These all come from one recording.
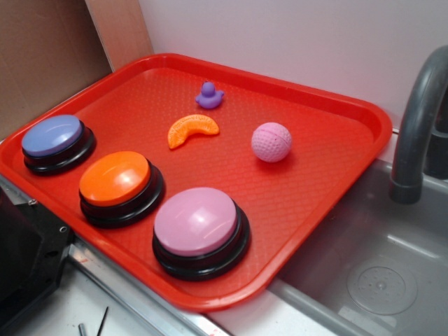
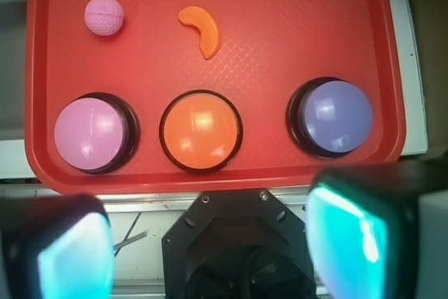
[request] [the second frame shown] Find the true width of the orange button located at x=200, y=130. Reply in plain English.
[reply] To fit around the orange button located at x=200, y=130, the fingers should spread 8.0 centimeters.
